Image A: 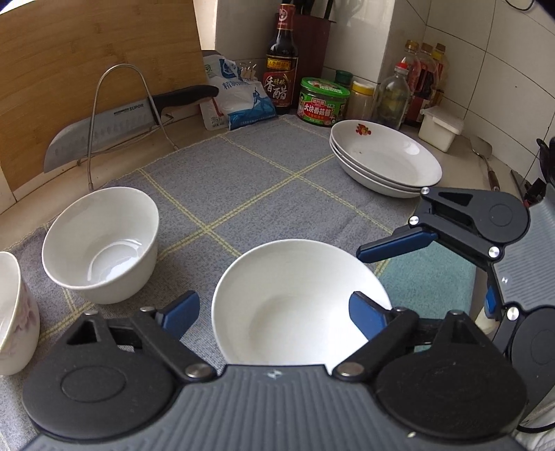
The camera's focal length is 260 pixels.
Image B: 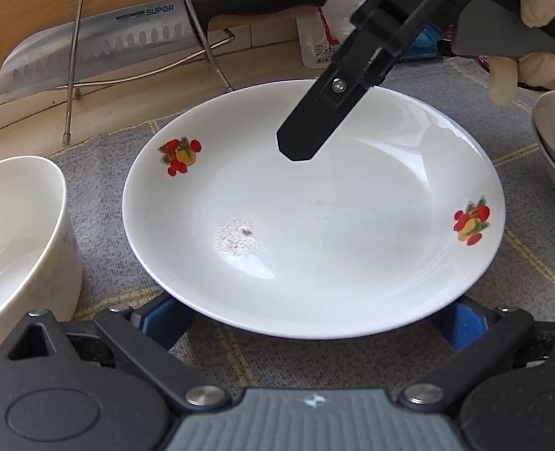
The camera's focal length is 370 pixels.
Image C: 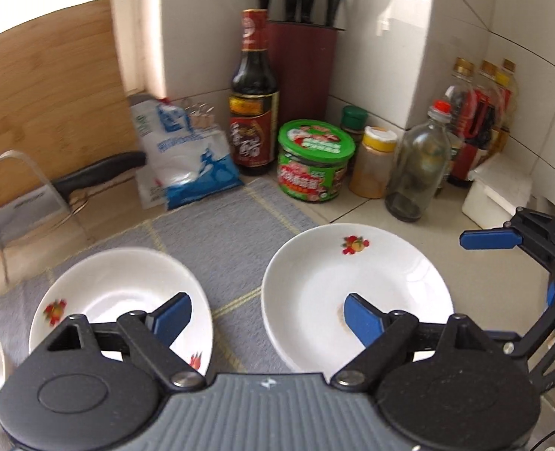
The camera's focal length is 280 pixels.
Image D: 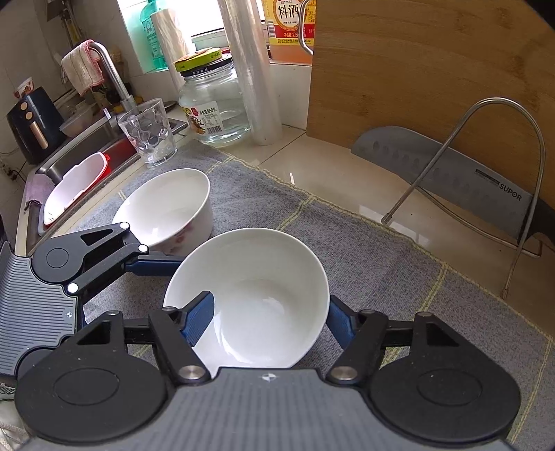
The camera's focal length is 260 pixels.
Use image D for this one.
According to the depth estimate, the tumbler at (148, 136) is 35 centimetres from the camera.
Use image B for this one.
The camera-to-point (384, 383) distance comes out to 13 centimetres.
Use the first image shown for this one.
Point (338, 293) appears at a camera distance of 18 centimetres.
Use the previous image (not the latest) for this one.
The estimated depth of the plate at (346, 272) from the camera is 29 centimetres.
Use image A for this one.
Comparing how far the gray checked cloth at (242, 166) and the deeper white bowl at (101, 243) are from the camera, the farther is the gray checked cloth.
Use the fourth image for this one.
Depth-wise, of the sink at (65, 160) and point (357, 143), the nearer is point (357, 143).
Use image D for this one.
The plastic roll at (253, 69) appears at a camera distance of 28 centimetres.
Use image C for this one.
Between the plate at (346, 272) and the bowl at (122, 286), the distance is 23 centimetres.
